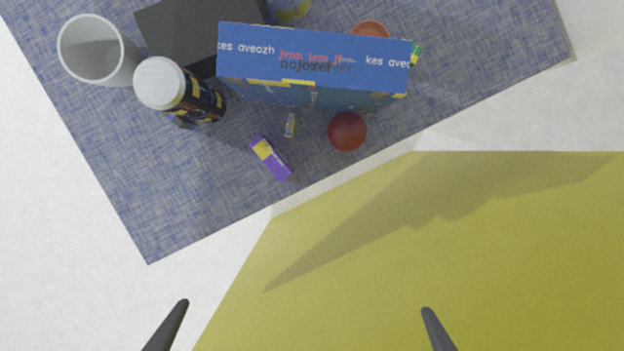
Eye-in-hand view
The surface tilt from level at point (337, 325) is 90 degrees.
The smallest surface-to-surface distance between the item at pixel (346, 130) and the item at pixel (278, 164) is 6.8 cm.
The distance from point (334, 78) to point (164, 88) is 17.1 cm.
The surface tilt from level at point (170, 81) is 0 degrees.
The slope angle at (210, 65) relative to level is 90 degrees.
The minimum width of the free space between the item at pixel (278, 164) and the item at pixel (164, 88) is 6.4 cm.
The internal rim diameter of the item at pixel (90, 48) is 7.7 cm.
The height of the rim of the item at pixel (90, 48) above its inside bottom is 5.7 cm.
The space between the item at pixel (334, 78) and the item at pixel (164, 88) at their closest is 3.3 cm.
